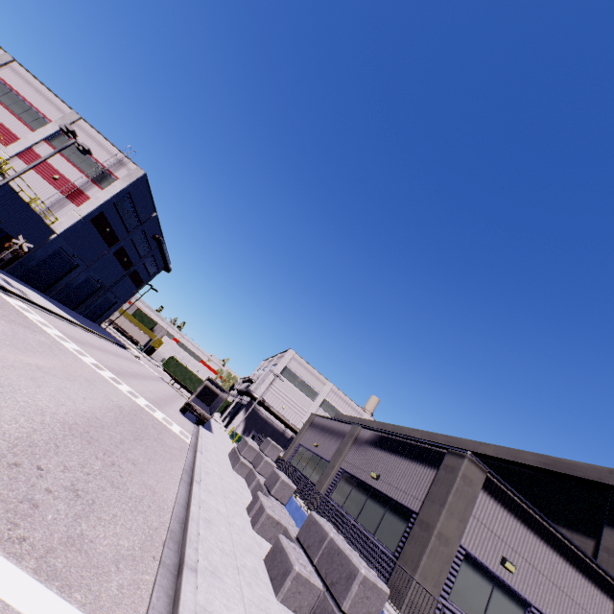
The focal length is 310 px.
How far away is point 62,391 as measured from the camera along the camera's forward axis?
1087 cm

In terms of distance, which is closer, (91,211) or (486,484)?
(486,484)

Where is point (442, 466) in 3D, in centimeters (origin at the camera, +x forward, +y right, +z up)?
(1106, 489, -576)

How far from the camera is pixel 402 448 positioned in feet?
45.5

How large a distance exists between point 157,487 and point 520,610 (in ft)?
40.9

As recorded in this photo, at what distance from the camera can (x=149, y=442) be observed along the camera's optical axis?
12.9m

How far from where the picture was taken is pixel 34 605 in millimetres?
3652

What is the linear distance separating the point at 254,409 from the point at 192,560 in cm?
3956

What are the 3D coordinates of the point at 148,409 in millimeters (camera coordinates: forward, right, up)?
(19109, -9883, -6360)

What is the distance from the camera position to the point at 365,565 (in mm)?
7969

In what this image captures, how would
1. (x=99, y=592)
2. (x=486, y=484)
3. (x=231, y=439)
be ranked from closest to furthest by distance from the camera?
(x=99, y=592) < (x=486, y=484) < (x=231, y=439)

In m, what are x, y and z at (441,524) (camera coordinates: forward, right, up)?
(9.66, 4.24, -6.83)

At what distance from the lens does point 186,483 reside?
1148 cm

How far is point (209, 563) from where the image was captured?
6.88m

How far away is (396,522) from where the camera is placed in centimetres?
1143

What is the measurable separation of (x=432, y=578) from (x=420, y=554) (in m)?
0.64

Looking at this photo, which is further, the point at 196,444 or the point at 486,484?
the point at 196,444

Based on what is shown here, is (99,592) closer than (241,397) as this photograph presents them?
Yes

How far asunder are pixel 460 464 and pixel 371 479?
4915 millimetres

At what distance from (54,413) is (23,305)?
631 inches

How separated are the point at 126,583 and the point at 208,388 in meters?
39.9

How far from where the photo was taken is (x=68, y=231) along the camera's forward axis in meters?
28.1

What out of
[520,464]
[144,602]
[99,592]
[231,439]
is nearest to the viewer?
[99,592]
